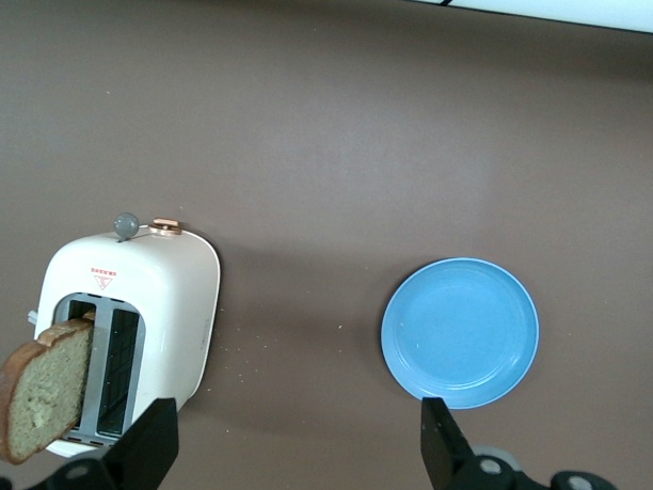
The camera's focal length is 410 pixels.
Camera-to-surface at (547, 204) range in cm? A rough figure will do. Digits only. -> 53
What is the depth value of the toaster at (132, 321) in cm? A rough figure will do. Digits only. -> 40
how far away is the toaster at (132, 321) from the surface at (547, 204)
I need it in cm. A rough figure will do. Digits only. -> 50
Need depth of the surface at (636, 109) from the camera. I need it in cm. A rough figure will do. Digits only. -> 51
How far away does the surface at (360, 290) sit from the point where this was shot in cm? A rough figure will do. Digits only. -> 54
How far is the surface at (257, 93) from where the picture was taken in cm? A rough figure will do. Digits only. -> 52
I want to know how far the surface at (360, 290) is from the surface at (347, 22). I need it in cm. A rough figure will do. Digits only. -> 33
